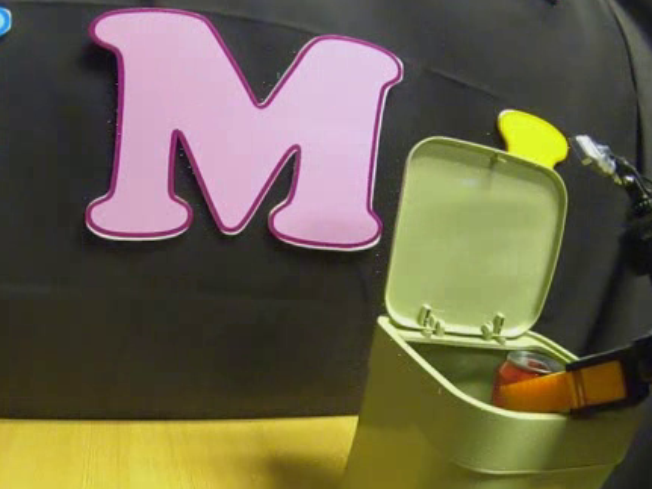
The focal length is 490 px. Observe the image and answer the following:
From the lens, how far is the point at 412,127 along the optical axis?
1.947 feet

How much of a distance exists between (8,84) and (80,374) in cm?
40.5

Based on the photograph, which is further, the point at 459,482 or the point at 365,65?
the point at 365,65

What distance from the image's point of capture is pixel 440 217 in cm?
44.7

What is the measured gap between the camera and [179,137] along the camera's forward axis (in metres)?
0.477

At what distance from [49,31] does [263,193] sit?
0.969 ft

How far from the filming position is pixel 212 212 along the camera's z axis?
51.2cm

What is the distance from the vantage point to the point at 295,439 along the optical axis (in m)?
0.656

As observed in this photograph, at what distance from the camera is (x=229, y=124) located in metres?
0.497

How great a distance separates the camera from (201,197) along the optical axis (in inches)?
19.95

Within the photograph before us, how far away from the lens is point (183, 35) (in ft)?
1.496

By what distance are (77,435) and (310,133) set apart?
0.532m

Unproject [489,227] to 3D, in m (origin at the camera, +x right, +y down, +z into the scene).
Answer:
(0.165, -0.028, 0.467)

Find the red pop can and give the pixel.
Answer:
(522,368)

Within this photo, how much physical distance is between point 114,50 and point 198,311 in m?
0.346

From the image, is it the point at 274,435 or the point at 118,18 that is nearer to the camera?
the point at 118,18

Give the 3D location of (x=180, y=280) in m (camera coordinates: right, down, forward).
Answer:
(-0.163, 0.046, 0.527)
